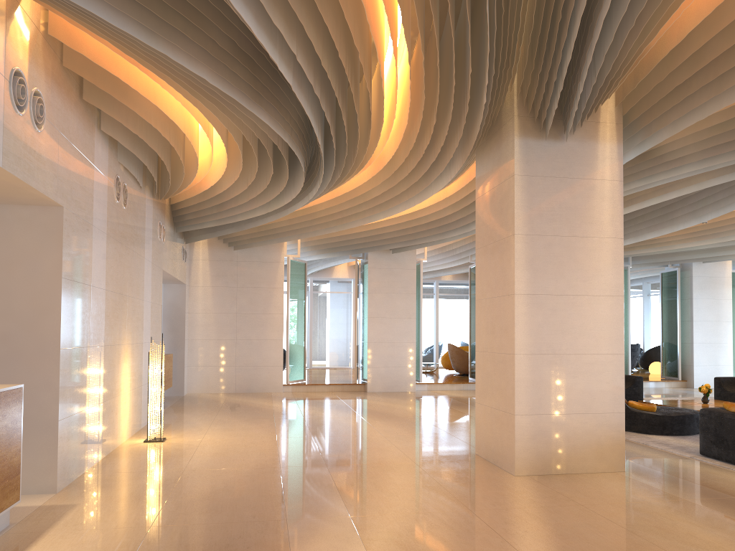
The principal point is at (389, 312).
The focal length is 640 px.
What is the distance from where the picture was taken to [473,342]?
1741 cm

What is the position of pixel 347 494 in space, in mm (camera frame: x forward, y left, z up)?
(5748, 384, -1648)

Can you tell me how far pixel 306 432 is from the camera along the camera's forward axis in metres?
9.40

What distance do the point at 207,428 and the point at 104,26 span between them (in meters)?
6.42

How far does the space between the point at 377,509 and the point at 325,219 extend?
819 centimetres

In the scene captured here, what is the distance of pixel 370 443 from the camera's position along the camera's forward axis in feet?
27.7

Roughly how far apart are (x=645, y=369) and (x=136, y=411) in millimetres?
19137

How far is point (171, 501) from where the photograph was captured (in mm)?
5494

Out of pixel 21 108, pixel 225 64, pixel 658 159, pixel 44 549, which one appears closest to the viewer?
pixel 44 549

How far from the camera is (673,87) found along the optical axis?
5.91m

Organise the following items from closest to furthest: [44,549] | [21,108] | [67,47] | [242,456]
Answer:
[44,549], [21,108], [67,47], [242,456]

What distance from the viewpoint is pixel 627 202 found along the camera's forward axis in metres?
10.5

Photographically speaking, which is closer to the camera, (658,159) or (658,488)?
(658,488)

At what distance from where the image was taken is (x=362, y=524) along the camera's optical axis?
4842mm

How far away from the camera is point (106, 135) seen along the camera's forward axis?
7348 mm

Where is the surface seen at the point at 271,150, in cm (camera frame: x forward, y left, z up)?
(815, 151, 207)

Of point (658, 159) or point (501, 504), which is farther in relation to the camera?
point (658, 159)

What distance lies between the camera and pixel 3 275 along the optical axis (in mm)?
5707

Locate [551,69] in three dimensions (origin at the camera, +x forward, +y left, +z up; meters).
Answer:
(5.61, -1.43, 2.14)

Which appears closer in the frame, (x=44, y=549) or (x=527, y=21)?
(x=44, y=549)

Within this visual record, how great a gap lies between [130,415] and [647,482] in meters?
6.67

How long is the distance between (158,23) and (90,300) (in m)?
3.32

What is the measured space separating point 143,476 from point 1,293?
86.7 inches
